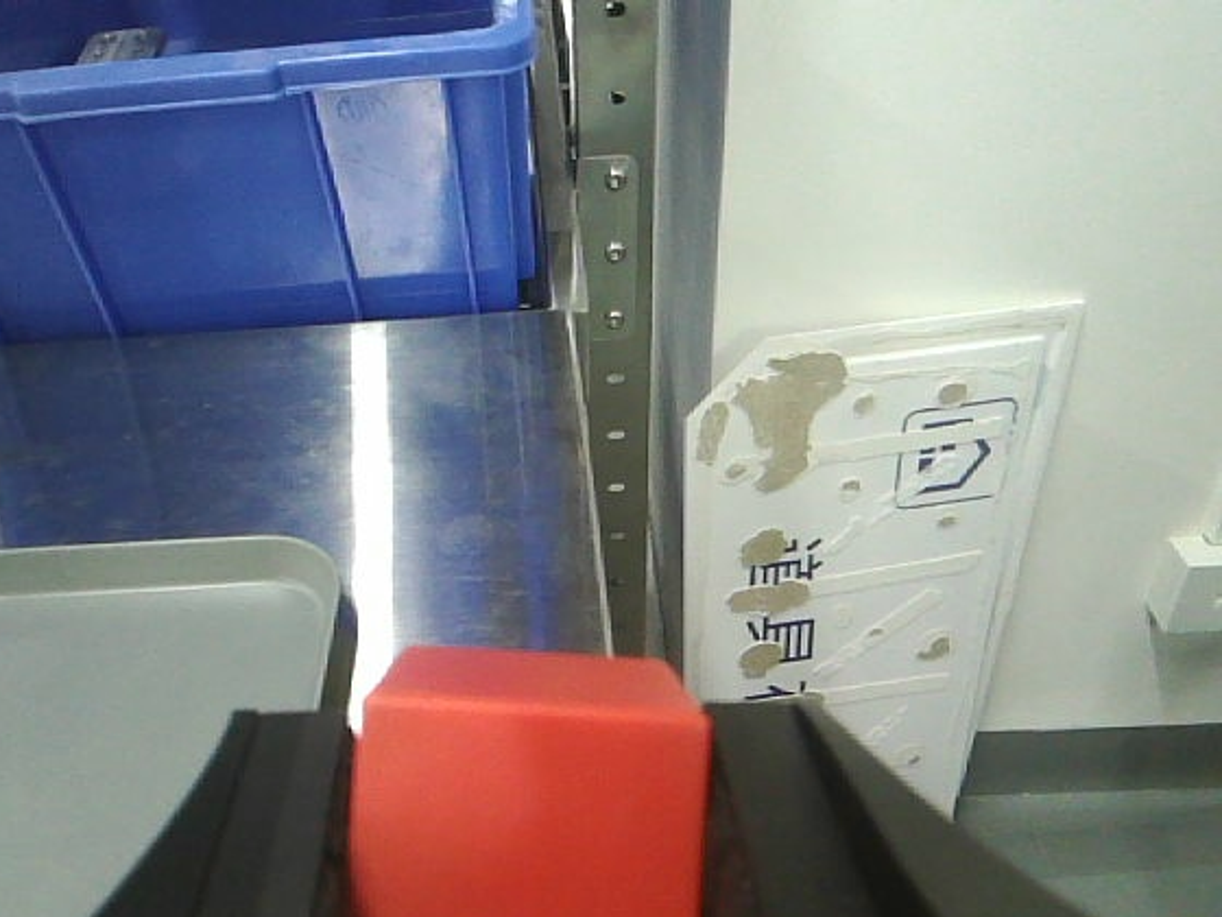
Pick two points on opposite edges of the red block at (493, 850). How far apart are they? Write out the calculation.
Actual size ≈ 3.1 cm
Opposite edges: (351, 843), (699, 862)
Size in pixels = √((699 − 351)² + (862 − 843)²) = 349 px
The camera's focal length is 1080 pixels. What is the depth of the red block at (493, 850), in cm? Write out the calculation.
Depth = focal length × actual size / size in pixels = 1080 × 3.1 / 349 = 9.6 cm
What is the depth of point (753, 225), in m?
0.802
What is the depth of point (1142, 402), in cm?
88.9
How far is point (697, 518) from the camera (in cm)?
91.3
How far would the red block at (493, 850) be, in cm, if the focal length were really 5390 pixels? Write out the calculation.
Depth = focal length × actual size / size in pixels = 5390 × 3.1 / 349 = 47.9 cm
